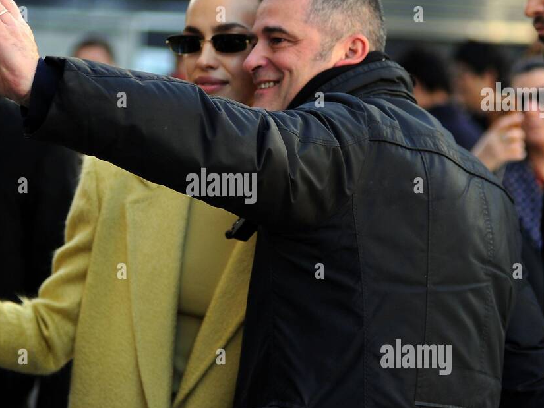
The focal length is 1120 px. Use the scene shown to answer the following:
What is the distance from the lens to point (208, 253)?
298 centimetres

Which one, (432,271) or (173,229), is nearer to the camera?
(432,271)

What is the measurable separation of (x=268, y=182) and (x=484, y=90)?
566 cm

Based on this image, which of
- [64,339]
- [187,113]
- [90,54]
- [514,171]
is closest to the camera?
[187,113]

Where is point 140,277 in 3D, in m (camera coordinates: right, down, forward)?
(-0.34, 0.19, 2.92)

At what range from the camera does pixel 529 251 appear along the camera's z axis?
4.06 meters

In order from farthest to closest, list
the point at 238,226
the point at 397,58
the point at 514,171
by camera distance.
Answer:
the point at 397,58
the point at 514,171
the point at 238,226

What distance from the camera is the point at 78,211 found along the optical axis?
312cm

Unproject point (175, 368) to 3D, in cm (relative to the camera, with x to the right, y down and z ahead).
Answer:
(-25, 43, 293)

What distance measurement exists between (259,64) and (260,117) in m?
0.62

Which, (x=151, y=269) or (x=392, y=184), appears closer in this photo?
(x=392, y=184)

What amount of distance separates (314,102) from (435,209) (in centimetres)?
36

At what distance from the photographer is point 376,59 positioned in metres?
2.73

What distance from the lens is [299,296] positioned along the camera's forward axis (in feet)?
8.01

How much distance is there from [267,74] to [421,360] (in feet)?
2.74

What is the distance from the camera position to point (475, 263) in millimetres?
2604

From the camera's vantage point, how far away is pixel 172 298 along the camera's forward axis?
2911mm

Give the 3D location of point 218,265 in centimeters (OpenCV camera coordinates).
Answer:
(-14, 16, 296)

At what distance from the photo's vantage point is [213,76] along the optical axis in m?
3.37

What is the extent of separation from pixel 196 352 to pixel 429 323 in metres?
0.66

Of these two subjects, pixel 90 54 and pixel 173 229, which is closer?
pixel 173 229

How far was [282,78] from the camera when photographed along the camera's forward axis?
9.22ft

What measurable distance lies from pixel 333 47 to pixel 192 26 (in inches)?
31.4
